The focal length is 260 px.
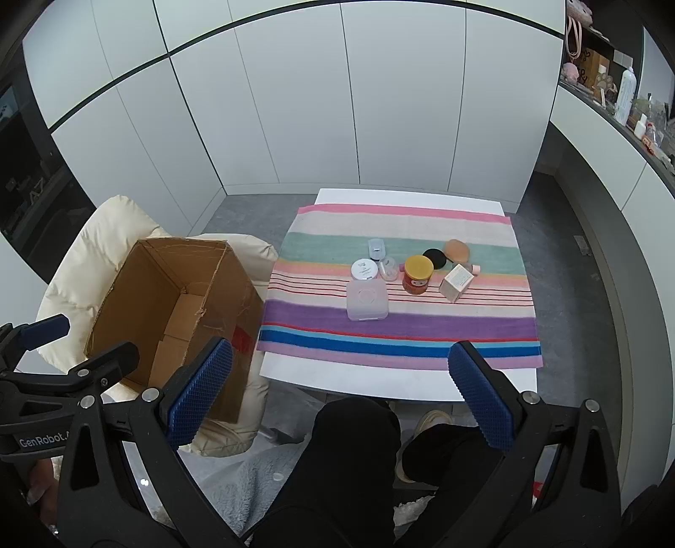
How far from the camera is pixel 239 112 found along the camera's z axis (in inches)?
41.96

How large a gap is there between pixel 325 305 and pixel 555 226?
145.8 centimetres

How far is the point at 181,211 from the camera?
1204mm

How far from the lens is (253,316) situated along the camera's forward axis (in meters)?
0.518

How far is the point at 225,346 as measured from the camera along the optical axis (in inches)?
4.00

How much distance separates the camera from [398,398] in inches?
15.61

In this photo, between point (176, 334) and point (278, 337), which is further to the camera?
point (176, 334)

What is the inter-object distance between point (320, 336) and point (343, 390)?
0.371ft

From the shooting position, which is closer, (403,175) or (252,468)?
(252,468)

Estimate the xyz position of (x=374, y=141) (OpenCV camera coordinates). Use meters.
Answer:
(0.165, -0.577, 1.097)

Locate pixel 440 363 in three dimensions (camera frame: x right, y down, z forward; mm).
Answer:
(182, 175, 421)

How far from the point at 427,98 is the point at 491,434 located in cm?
113.4

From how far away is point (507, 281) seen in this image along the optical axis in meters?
0.494

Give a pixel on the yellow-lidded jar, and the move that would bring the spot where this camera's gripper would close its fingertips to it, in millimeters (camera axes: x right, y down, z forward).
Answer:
[418, 275], offset (146, -20, 339)

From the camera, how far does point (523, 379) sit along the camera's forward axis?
1.209 feet

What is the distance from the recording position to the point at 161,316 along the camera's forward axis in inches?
21.17

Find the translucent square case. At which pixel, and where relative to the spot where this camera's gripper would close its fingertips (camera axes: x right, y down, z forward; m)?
(367, 300), offset (0.056, 0.032, 0.383)

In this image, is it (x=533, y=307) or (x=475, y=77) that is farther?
(x=475, y=77)

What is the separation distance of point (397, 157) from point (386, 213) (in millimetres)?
638
